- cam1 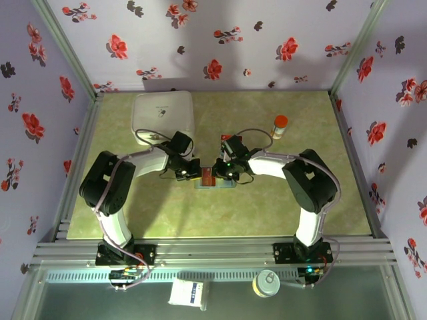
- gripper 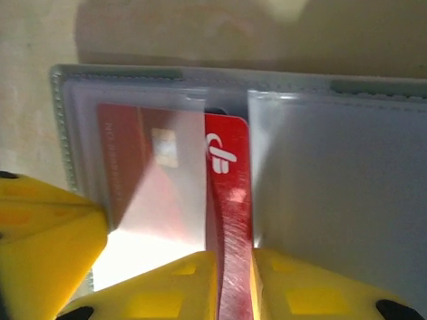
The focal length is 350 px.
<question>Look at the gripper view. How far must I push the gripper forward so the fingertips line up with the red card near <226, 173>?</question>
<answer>1.0 centimeters.</answer>
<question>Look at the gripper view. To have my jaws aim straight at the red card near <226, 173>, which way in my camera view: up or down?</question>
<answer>Up.</answer>
